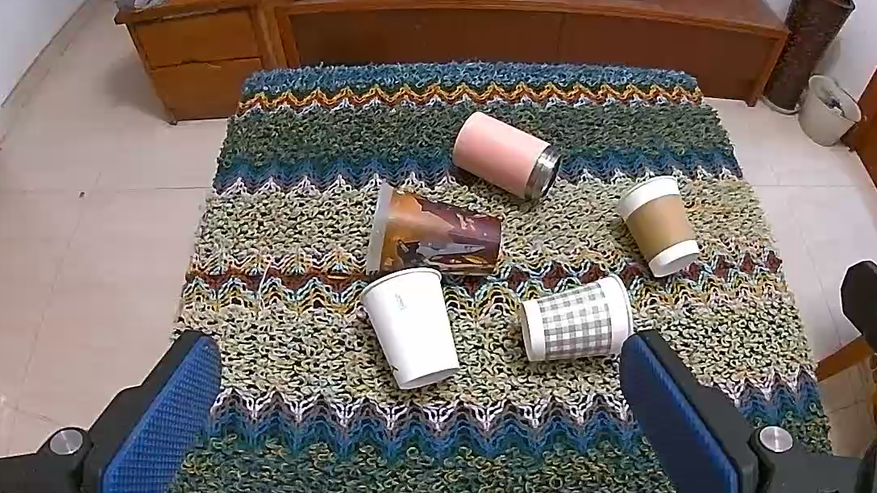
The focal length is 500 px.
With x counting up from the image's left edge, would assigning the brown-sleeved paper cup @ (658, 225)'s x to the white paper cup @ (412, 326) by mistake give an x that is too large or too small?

Too large

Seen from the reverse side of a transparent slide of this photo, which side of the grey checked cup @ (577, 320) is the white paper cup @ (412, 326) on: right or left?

Right

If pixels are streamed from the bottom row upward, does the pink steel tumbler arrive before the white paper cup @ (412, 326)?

No

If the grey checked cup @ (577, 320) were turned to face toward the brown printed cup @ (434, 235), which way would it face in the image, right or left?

Left

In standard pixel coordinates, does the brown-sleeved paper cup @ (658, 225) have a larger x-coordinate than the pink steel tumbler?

Yes

